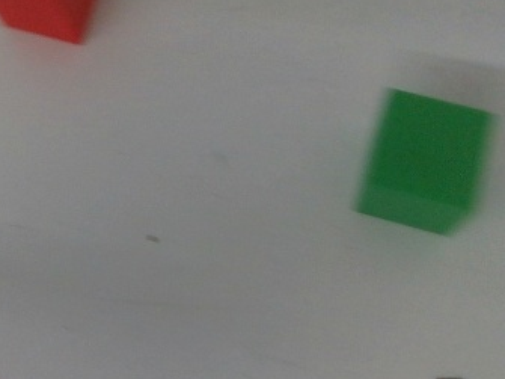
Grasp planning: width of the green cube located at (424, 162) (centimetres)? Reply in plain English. From the image, the width of the green cube located at (424, 162) is estimated at 4.9 cm.
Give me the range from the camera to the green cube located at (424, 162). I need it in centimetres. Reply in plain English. In this image, the depth of the green cube located at (424, 162) is roughly 31.1 cm.
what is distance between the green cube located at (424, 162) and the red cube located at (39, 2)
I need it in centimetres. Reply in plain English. Going straight from the green cube located at (424, 162) to the red cube located at (39, 2) covers 21.5 cm.
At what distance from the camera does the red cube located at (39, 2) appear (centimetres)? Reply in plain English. The camera's distance to the red cube located at (39, 2) comes out to 36.7 cm.
